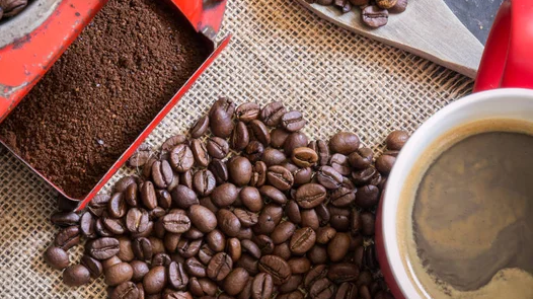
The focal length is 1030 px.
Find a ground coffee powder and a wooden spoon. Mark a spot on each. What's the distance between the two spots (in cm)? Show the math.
Ground coffee powder: pixel (105, 88), depth ≈ 38.1 cm
Wooden spoon: pixel (402, 27), depth ≈ 40.1 cm
Offset across the image ≈ 11.6 cm
Depth offset = 40.1 - 38.1 = 2.0 cm
Distance = sqrt(offset across the image^2 + depth offset^2) = sqrt(11.6^2 + 2.0^2) = 11.8 cm
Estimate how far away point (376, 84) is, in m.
0.405
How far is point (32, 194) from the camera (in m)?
0.391
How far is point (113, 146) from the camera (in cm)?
38.0
